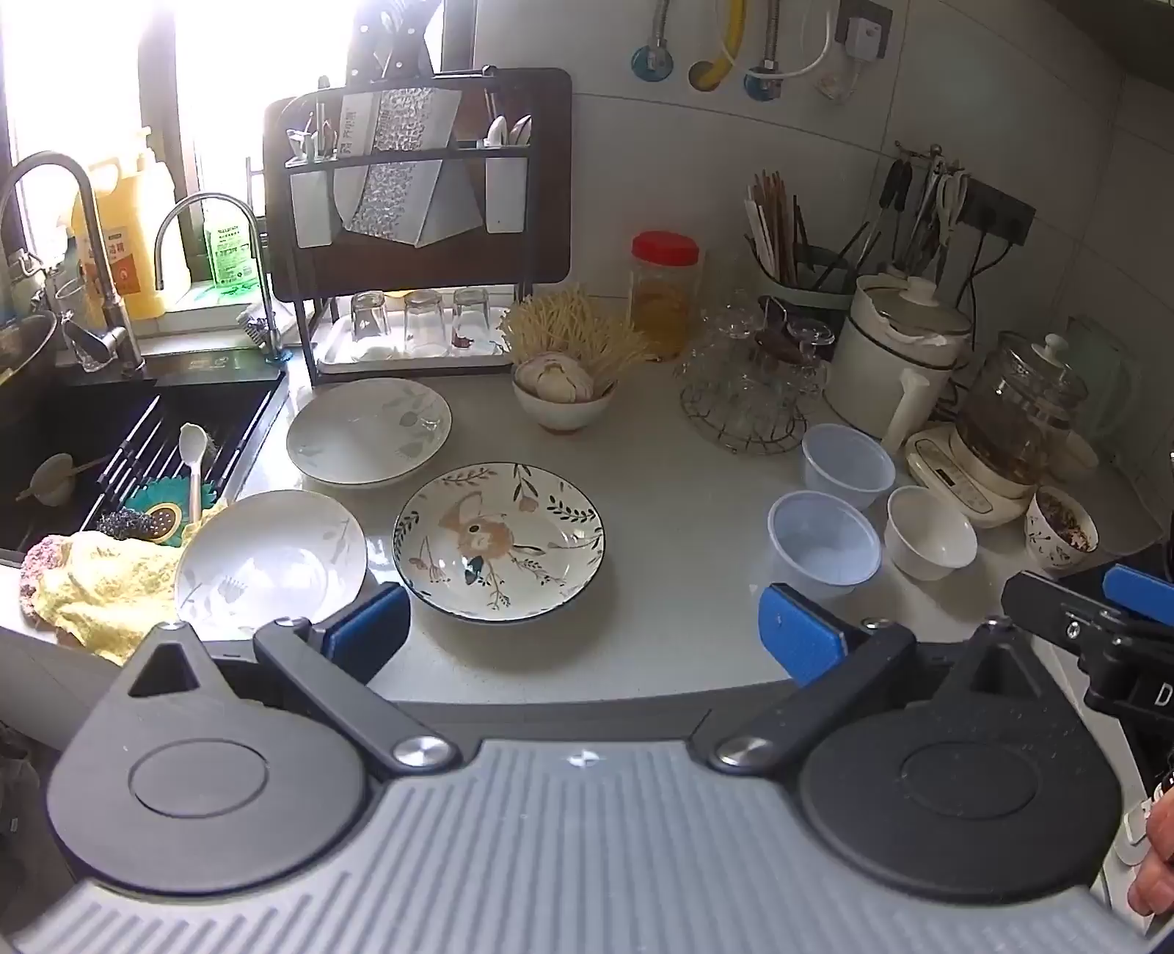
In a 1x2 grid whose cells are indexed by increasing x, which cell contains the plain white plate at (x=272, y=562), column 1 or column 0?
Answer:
column 0
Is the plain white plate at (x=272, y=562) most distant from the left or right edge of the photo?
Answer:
right
